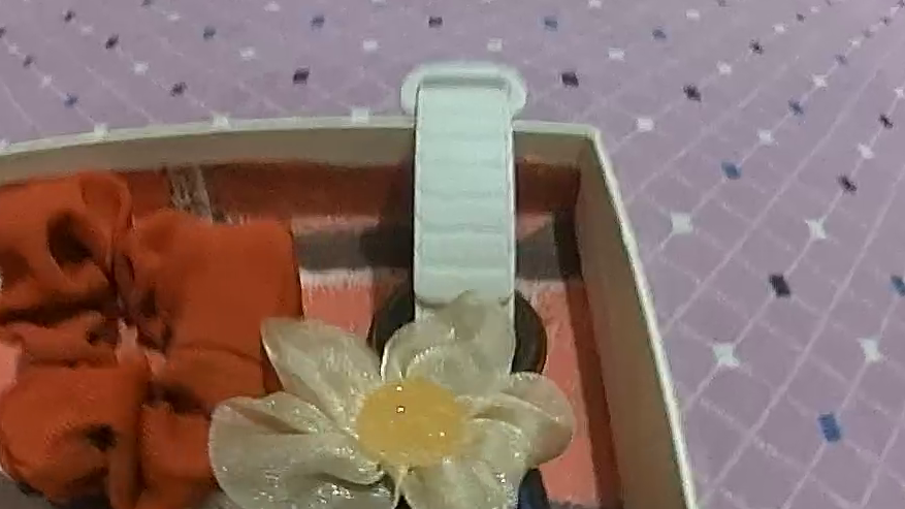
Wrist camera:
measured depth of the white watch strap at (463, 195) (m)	0.128
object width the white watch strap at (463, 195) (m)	0.021
